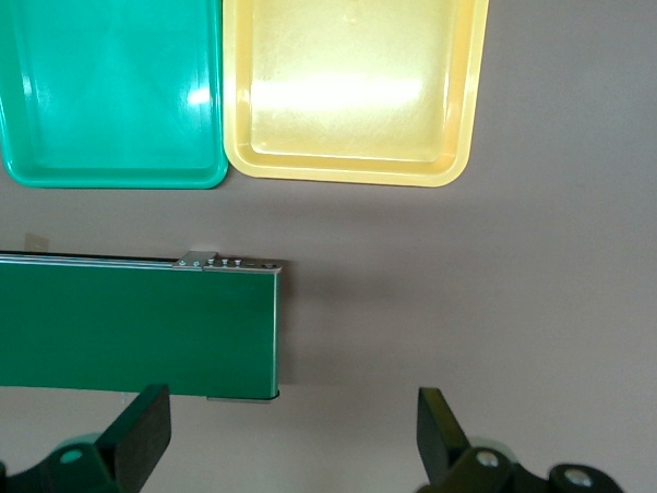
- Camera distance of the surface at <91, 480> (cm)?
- 9.6cm
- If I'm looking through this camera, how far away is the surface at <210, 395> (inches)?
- 18.9in
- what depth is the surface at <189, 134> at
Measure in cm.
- 47.8cm
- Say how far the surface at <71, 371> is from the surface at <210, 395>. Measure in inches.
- 6.3in
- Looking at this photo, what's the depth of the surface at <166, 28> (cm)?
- 45.1cm
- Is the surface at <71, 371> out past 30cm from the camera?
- Yep
